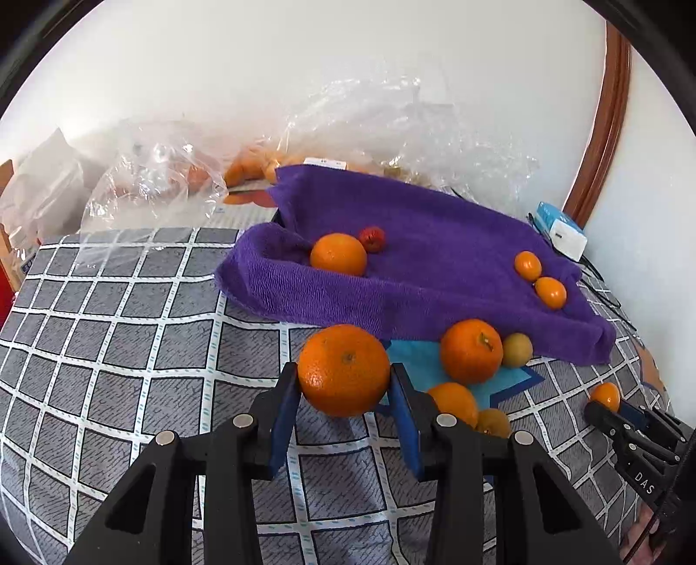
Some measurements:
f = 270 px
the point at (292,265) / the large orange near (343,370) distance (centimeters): 7
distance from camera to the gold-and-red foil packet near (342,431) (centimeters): No gold-and-red foil packet visible.
